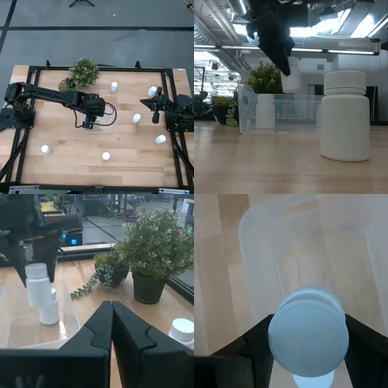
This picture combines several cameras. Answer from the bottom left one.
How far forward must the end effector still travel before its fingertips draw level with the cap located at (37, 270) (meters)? roughly 0.199 m
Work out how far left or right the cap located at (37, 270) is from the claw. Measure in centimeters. 9.8 cm left
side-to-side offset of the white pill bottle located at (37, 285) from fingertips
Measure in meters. 0.099 m left
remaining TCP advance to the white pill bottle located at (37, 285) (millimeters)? roughly 196 mm
